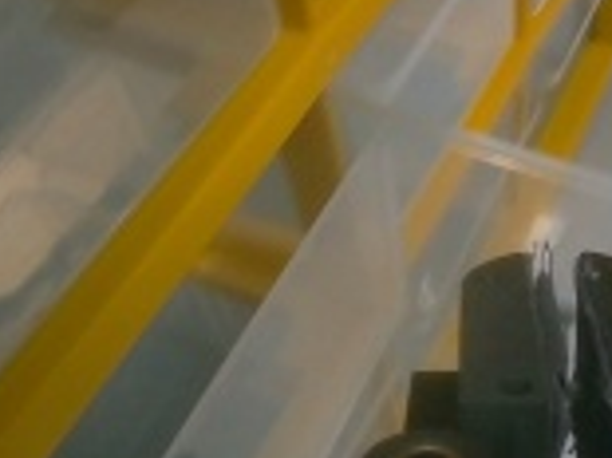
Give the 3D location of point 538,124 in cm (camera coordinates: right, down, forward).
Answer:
(11.1, -5.0, 39.5)

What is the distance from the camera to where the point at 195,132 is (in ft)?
0.511

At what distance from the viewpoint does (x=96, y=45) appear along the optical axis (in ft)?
0.439

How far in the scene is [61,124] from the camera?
0.433 feet

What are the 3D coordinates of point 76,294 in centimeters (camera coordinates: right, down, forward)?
(-3.4, 1.0, 14.0)

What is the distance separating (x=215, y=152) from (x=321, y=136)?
40 mm

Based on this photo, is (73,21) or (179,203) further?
(179,203)

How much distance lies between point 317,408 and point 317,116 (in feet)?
0.251

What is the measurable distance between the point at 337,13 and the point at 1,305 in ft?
0.279

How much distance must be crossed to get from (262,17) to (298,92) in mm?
15

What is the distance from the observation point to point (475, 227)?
0.281 m

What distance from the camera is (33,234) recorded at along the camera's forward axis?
0.434 ft

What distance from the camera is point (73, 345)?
0.443 feet

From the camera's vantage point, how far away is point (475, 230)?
282 millimetres

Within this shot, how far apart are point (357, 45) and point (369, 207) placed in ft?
0.115

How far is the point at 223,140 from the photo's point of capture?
0.514 ft

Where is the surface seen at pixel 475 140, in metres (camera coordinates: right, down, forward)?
(0.034, -0.018, 0.169)

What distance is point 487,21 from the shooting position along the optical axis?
271 millimetres

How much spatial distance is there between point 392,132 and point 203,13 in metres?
0.048
